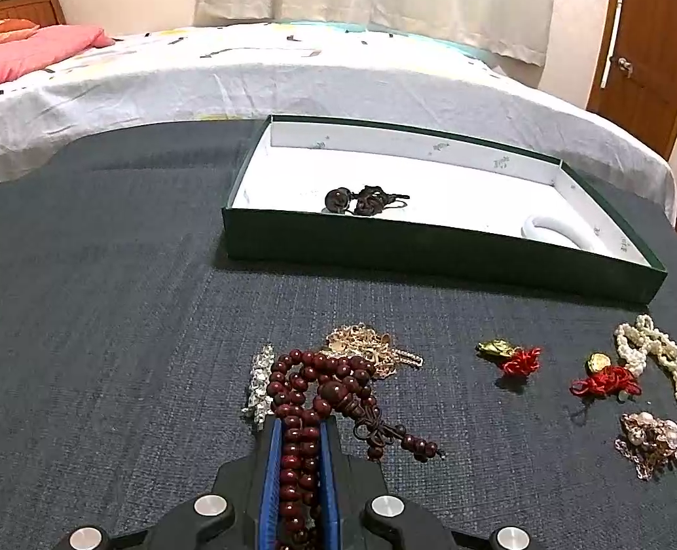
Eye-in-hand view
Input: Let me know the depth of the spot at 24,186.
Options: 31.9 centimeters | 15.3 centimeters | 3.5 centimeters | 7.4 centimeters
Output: 31.9 centimeters
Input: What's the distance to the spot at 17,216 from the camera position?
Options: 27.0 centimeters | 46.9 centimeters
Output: 27.0 centimeters
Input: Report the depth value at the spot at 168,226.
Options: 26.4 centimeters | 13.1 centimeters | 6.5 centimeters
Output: 26.4 centimeters
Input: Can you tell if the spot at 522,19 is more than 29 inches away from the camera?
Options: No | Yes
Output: Yes
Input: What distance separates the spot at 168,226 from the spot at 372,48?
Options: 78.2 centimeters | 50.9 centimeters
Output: 78.2 centimeters
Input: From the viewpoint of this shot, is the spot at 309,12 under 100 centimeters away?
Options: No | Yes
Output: No
